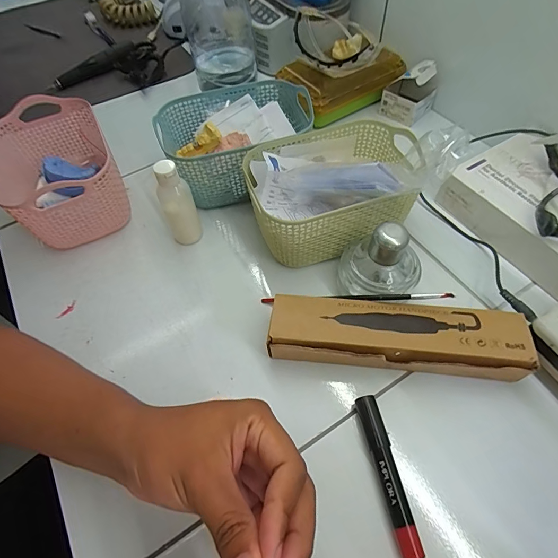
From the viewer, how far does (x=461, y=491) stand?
28.4cm

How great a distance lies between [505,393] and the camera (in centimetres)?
30.0

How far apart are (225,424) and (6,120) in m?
0.456

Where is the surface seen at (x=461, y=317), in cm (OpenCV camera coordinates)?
(15.5, 3.3, 30.2)

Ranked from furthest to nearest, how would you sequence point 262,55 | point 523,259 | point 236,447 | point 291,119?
point 262,55 → point 291,119 → point 523,259 → point 236,447

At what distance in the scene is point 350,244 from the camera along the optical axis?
1.193 ft

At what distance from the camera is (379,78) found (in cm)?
50.8

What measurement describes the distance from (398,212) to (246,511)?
0.283 m

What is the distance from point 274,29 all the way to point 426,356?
52.5cm

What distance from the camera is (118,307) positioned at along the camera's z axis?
374 millimetres

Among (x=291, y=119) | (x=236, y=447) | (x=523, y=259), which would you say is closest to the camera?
(x=236, y=447)

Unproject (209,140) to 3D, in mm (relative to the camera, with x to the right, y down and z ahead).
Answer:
(-81, -161, 415)

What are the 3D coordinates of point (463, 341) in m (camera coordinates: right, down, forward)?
(0.151, 0.051, 0.290)

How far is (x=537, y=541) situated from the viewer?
0.256 meters

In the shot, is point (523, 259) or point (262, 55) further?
point (262, 55)

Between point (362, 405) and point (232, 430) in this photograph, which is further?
point (362, 405)

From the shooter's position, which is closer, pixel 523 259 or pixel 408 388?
pixel 408 388

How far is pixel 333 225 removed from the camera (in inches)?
12.91

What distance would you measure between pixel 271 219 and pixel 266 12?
416 millimetres

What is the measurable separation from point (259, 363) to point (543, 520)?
24.5cm

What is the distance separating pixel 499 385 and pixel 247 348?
0.223 metres

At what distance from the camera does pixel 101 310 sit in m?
0.374

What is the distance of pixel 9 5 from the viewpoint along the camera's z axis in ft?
2.902
